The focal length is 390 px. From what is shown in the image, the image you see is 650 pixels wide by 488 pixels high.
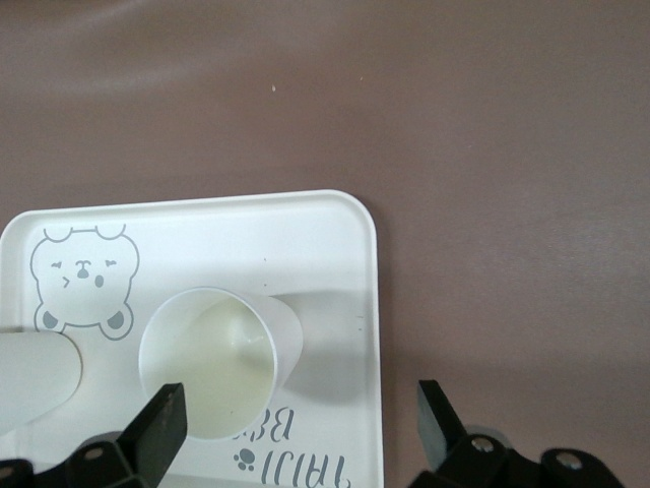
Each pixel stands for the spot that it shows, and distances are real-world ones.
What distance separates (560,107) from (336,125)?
0.144 m

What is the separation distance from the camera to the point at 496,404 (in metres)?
0.244

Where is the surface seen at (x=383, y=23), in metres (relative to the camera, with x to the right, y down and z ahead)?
(0.039, -0.156, 0.274)

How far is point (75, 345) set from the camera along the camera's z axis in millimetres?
309

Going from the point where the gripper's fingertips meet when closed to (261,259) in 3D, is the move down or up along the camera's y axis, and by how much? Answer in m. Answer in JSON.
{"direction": "up", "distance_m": 0.050}

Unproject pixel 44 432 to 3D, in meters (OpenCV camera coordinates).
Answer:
(-0.226, 0.149, 0.310)

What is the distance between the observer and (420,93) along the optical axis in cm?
26.6

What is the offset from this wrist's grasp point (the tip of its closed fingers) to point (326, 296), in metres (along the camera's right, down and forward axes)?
(0.010, -0.025, 0.104)

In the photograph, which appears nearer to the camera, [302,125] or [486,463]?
[486,463]

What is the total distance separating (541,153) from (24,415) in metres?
0.383

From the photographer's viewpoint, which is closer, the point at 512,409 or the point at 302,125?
the point at 512,409

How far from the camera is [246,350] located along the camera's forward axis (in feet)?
0.912

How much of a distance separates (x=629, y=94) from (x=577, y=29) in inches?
2.05

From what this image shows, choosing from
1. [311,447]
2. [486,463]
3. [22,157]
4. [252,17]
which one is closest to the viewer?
[486,463]

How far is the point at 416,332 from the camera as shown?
0.842 ft

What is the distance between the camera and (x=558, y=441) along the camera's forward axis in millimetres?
235

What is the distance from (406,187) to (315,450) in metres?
0.187

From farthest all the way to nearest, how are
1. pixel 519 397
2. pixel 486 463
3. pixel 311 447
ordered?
pixel 311 447, pixel 519 397, pixel 486 463

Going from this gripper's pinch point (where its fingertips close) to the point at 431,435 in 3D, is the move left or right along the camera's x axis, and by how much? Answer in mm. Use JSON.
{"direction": "right", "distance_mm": 45}

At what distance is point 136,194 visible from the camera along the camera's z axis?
30.8 cm

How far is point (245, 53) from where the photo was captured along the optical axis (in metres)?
0.296

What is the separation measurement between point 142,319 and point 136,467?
205 millimetres

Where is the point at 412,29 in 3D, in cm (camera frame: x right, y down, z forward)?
(5.9, -14.9, 27.0)

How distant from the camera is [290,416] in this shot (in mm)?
268

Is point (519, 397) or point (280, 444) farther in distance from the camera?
point (280, 444)

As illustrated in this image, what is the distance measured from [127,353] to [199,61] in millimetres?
232

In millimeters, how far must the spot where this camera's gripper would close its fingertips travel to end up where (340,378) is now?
104
